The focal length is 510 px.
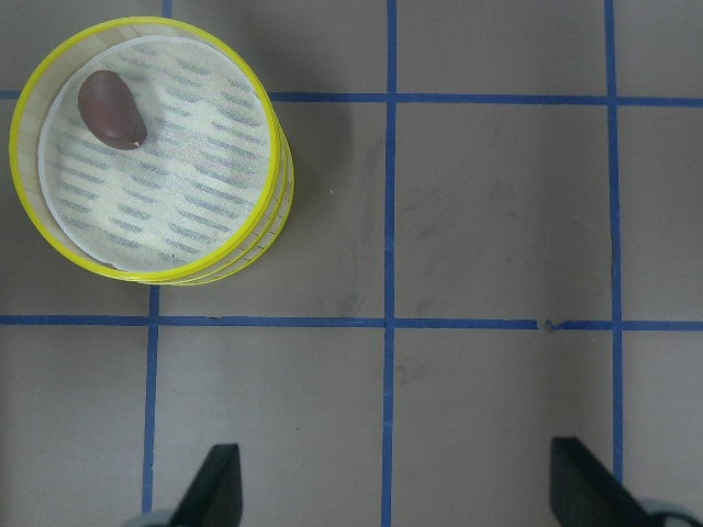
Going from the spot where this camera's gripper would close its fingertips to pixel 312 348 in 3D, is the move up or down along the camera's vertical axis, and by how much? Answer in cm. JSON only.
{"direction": "down", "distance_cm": 3.2}

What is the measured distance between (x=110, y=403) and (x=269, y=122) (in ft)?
1.104

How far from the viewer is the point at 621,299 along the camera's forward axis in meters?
0.531

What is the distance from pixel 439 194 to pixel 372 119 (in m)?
0.107

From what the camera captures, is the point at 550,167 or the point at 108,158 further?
the point at 550,167

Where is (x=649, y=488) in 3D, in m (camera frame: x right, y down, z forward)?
(0.302, 0.236, 0.522)

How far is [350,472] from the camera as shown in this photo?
52.0 cm

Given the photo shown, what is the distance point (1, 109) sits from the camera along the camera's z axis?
0.535 meters

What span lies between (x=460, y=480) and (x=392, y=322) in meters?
0.176

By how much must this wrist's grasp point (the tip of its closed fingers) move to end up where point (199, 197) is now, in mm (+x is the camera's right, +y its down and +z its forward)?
(-150, -115, 286)

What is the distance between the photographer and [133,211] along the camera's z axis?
444 millimetres

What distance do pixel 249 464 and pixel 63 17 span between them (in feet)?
1.686

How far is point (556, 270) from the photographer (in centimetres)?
53.2

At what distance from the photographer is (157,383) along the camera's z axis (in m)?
0.523

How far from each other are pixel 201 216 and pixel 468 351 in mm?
297

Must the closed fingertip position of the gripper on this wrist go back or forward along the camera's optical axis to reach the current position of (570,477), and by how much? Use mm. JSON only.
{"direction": "back", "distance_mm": 28}

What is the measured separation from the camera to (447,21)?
1.781ft

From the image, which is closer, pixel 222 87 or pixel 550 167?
pixel 222 87

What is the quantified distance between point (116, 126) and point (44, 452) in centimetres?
34.9

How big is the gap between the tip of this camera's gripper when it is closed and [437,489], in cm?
40.7

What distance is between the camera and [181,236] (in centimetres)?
44.4

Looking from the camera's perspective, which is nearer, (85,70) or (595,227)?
(85,70)

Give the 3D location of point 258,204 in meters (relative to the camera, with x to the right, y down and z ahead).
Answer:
(-0.079, -0.044, 0.406)

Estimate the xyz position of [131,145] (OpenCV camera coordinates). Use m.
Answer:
(-0.195, -0.098, 0.435)

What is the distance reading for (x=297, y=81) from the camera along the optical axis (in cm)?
53.9
